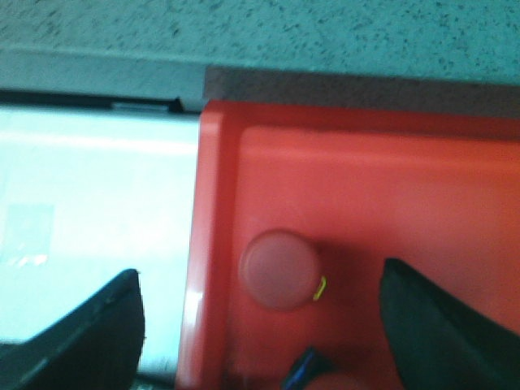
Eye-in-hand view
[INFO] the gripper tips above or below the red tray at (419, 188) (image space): below
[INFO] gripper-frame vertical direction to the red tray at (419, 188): down
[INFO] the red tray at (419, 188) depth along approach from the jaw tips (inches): 6.1
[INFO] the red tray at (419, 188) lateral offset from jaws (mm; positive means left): -105
